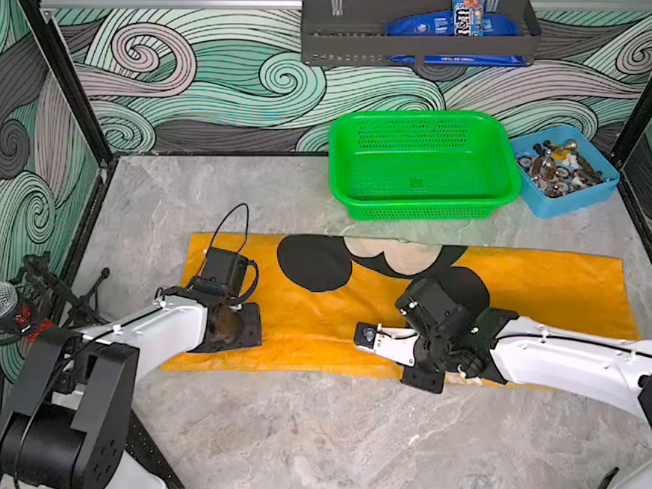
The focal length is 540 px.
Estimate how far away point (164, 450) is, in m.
0.830
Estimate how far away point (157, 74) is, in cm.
111.8
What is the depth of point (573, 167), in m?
1.207
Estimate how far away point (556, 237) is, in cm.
109.5
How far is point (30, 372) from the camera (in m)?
0.472
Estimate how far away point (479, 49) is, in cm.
90.8
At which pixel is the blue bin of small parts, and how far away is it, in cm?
(562, 170), 119.9 cm
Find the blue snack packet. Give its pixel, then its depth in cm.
(468, 15), 91.5 cm
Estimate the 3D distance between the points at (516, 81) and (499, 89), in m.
0.039
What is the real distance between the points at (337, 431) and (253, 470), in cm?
13.7
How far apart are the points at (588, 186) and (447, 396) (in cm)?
56.8
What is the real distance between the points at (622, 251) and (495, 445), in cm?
48.4
